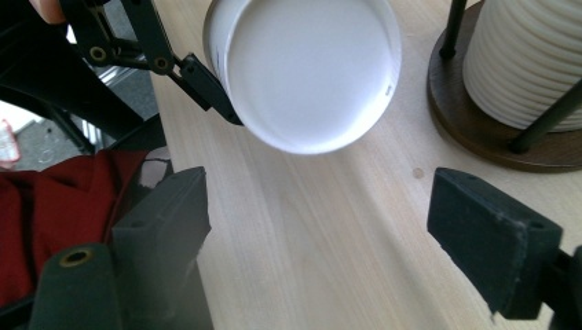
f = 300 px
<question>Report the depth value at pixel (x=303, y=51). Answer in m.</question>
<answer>0.089 m</answer>
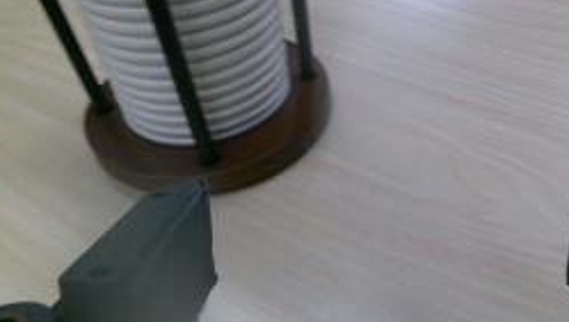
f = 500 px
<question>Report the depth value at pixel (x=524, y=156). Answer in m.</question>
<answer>0.191 m</answer>
